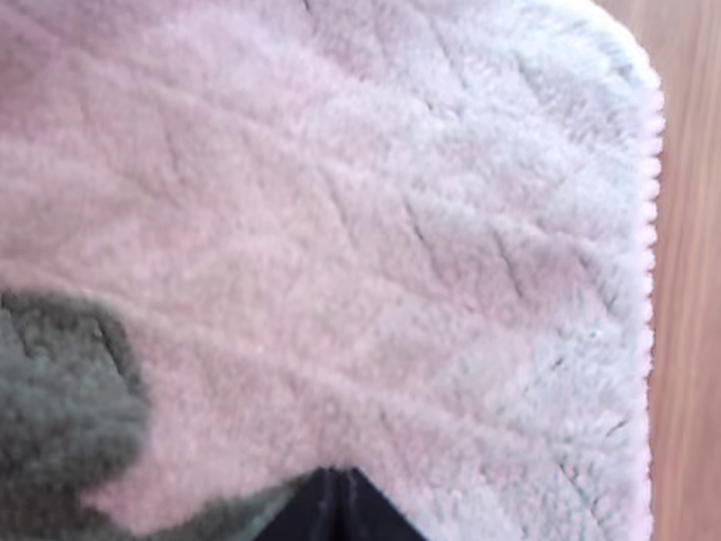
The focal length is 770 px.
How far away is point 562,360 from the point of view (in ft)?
0.490

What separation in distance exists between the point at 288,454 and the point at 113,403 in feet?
0.097

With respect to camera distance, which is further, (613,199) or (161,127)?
(613,199)

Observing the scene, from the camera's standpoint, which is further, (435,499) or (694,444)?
(694,444)

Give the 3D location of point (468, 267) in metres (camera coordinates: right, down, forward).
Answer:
(0.021, 0.000, 0.150)

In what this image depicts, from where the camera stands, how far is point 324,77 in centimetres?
15.6

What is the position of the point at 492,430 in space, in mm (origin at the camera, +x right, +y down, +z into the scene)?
(24, 29, 139)

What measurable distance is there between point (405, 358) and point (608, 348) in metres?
0.043

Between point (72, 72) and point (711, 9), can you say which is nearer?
point (72, 72)

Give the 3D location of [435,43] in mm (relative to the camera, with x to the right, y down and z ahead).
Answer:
(16, -47, 168)

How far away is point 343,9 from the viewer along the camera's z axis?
6.43 inches

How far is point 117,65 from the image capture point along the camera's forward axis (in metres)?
0.141

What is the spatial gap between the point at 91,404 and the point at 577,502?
0.284 feet

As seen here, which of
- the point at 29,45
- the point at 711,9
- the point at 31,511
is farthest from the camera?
the point at 711,9

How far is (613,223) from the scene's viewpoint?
164mm

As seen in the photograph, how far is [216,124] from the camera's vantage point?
144 millimetres

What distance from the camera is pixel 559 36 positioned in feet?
0.586

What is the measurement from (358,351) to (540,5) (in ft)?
0.309

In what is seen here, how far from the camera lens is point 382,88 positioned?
0.159 metres

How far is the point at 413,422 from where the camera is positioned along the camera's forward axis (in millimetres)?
135

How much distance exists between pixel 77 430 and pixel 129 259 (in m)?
0.030

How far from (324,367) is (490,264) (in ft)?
0.132

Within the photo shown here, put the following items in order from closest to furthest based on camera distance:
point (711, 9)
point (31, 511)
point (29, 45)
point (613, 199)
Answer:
point (31, 511) → point (29, 45) → point (613, 199) → point (711, 9)
